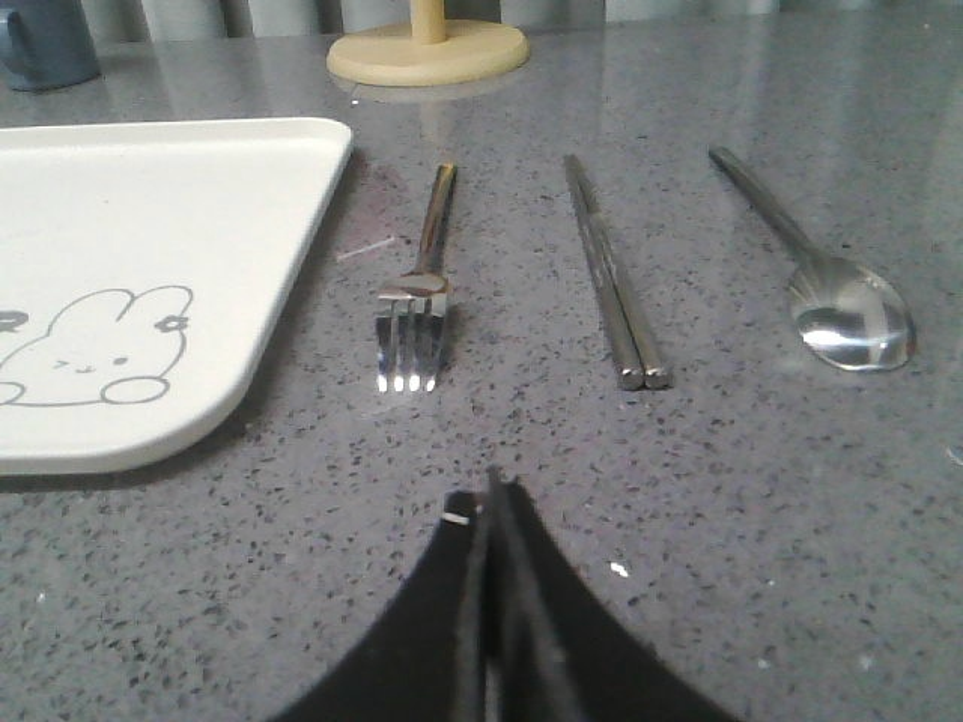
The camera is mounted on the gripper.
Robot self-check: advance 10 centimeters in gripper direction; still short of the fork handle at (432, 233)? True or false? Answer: true
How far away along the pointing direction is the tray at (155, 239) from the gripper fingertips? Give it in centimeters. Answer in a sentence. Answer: The approach depth from the fingertips to the tray at (155, 239) is about 21.3 centimeters.
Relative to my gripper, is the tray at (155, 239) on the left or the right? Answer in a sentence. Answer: To grasp the tray at (155, 239), the jaws have to slide left.
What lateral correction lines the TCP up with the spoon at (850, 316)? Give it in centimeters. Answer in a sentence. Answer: The horizontal offset in the image from the tool tip to the spoon at (850, 316) is 11.7 centimeters right.
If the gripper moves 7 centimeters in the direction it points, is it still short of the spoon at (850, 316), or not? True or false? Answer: true
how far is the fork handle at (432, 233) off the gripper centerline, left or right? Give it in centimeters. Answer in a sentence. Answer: The arm's lateral step to align the jaws with the fork handle at (432, 233) is 2.3 centimeters left.
